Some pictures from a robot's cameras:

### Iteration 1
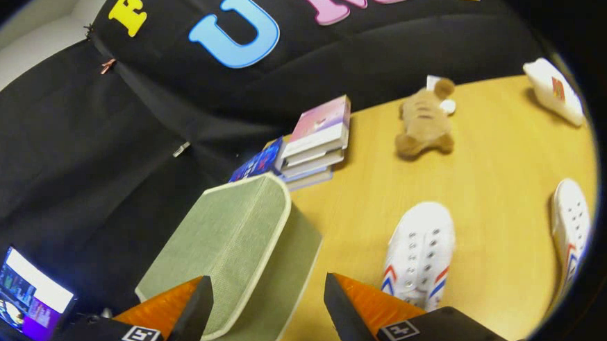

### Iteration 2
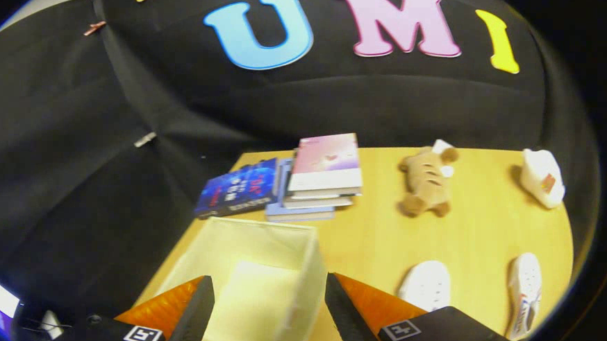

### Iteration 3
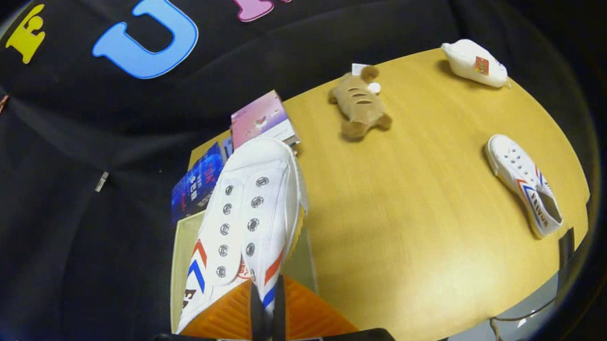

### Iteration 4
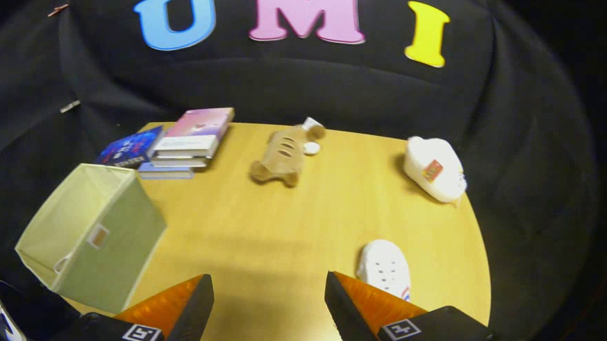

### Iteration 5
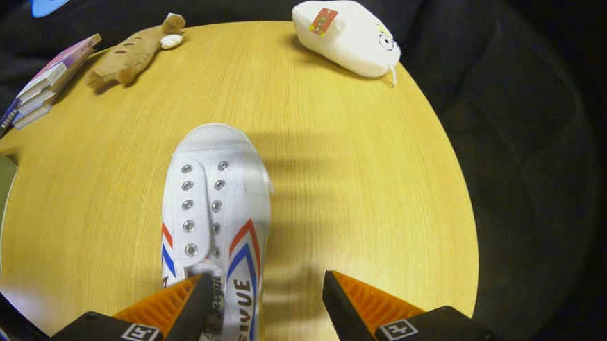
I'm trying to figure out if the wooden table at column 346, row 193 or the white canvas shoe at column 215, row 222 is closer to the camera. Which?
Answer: white canvas shoe
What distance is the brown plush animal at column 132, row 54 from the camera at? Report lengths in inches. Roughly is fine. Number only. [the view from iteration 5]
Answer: 10
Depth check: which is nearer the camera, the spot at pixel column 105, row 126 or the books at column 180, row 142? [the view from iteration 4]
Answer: books at column 180, row 142
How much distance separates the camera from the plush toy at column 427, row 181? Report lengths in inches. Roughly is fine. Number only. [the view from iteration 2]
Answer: 19
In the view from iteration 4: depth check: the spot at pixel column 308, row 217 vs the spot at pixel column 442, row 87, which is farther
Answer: spot at pixel column 442, row 87
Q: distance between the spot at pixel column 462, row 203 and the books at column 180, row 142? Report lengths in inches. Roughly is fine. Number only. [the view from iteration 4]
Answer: 30
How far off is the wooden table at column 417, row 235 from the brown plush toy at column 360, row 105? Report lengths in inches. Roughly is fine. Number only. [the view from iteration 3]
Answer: 13
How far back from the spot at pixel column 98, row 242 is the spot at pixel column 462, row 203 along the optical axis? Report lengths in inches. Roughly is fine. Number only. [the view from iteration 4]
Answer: 11
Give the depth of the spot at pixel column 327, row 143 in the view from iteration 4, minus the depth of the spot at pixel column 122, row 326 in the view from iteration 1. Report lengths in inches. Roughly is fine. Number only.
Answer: 26
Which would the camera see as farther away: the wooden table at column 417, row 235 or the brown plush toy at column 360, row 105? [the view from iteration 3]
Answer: brown plush toy
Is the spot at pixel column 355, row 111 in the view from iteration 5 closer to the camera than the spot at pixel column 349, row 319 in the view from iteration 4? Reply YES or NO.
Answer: NO
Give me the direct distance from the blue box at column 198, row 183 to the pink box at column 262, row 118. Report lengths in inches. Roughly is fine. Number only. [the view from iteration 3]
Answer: 11
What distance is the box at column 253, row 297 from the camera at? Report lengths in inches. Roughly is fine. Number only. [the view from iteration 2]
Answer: 14
